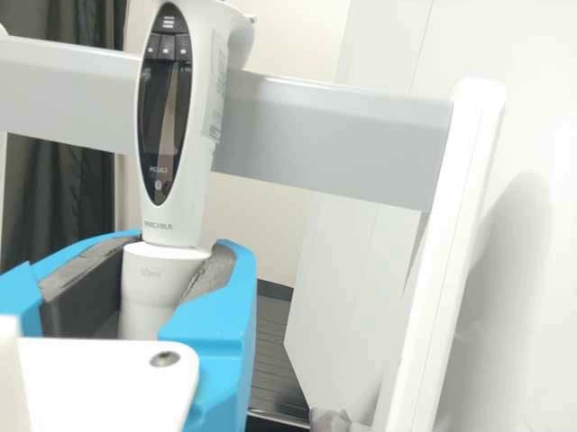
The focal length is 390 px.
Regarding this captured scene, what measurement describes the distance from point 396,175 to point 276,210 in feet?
2.894

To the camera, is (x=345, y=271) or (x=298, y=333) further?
(x=298, y=333)

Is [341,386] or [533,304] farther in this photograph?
[341,386]

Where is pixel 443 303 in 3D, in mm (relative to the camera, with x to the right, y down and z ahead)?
(68, 40, 177)

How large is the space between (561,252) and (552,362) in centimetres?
5.2

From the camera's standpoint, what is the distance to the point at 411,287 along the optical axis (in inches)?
7.52

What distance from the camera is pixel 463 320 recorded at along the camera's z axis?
239mm

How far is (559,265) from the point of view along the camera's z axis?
18.6cm

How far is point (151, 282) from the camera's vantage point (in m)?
0.117

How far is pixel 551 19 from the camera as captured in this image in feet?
0.634

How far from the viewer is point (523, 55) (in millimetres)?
208

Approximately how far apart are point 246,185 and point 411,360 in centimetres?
91.4

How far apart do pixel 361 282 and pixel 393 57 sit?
190mm

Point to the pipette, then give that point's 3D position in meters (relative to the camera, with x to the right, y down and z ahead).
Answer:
(167, 127), at (-0.037, -0.026, 0.116)

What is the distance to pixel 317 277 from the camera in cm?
44.1

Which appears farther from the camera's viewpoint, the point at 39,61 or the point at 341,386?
the point at 341,386

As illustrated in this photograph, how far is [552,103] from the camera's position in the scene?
192mm

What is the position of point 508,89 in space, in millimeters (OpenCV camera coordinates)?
(117, -69, 215)
